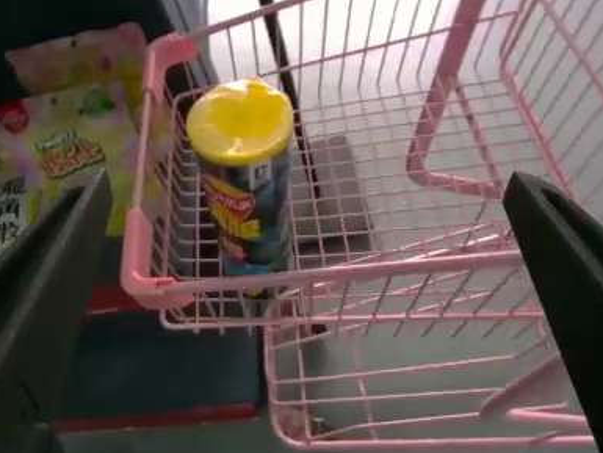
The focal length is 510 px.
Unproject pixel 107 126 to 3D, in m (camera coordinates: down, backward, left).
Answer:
(-0.114, -0.570, 0.221)

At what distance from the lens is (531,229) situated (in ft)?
0.38

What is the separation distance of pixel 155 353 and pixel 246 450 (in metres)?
0.25

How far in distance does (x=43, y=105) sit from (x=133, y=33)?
0.14m

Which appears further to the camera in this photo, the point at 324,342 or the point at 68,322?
the point at 324,342

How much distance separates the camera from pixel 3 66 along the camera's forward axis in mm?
705

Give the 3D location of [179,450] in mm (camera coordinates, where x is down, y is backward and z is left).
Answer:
(426, -986, 234)

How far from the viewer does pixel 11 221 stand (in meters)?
0.69

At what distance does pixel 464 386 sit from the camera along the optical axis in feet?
3.40

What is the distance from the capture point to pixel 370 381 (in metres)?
1.05

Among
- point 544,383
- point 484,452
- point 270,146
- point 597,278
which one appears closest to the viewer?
point 597,278

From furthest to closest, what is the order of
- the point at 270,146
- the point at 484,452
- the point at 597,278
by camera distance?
1. the point at 484,452
2. the point at 270,146
3. the point at 597,278

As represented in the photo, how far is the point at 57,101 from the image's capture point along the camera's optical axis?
571mm

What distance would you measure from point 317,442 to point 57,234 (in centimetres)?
86.7

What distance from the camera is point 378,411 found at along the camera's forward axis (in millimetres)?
1024

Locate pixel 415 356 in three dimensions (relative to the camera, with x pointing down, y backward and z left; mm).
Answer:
(260, -1065, -226)

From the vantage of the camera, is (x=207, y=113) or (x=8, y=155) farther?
(x=8, y=155)

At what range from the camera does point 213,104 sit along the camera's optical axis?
0.34 m

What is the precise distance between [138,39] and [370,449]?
2.580ft

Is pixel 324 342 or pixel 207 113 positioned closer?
pixel 207 113

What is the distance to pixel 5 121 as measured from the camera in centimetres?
57.5

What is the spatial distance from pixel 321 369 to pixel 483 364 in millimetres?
315

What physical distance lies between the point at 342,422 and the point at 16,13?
2.867ft
